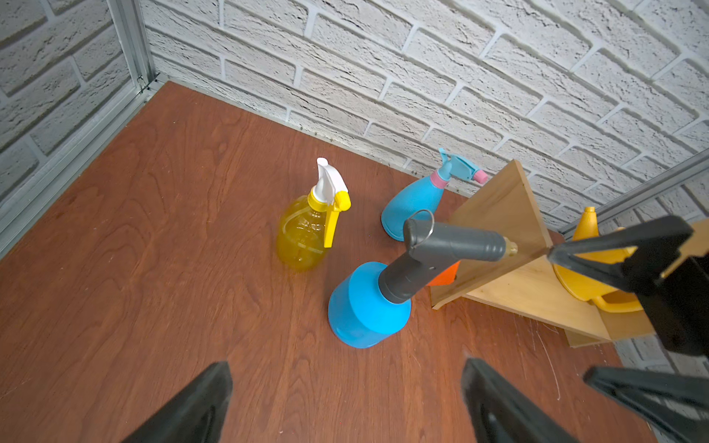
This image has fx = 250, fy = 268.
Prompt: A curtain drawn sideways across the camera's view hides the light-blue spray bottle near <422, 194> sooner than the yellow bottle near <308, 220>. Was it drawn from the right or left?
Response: Right.

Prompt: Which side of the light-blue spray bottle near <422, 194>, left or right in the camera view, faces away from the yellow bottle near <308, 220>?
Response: Right.

